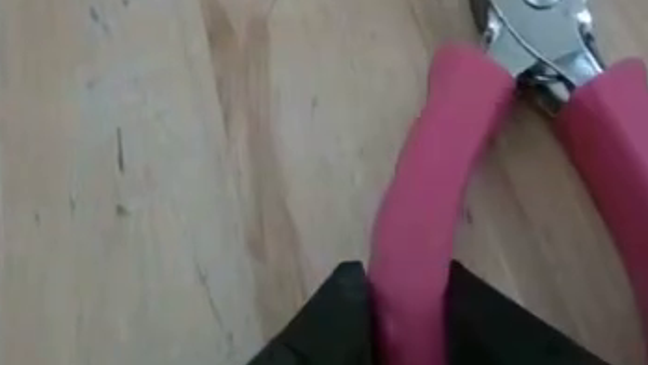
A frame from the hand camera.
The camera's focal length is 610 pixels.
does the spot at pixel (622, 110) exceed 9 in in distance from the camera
no

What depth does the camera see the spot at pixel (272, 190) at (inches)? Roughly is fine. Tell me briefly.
It's roughly 4 in from the lens.

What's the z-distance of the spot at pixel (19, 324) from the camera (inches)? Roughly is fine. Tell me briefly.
4 in, roughly.

